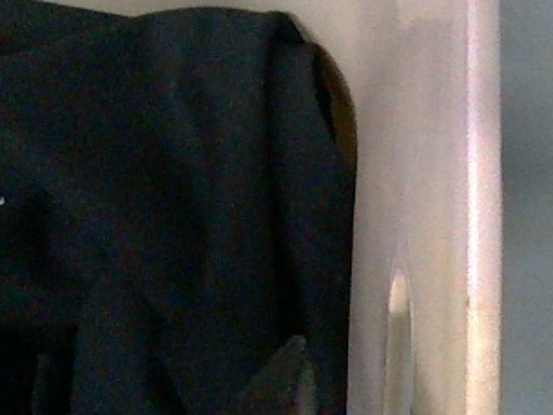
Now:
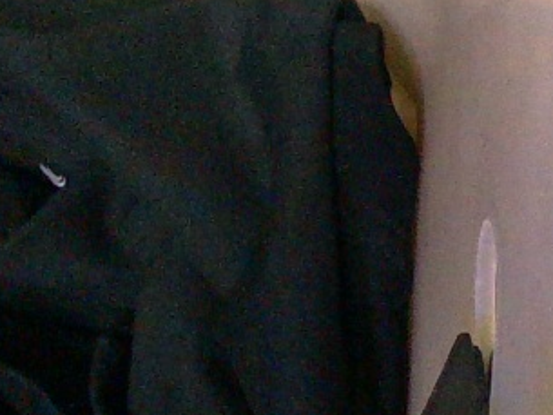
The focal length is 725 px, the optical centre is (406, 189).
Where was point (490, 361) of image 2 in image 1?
on the gripper
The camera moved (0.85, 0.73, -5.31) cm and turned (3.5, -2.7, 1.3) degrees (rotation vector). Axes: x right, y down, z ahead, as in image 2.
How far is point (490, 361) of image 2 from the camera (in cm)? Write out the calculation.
Same point in image 1: it moves with the camera, so can't triangulate
Estimated depth ~ 8.8 cm
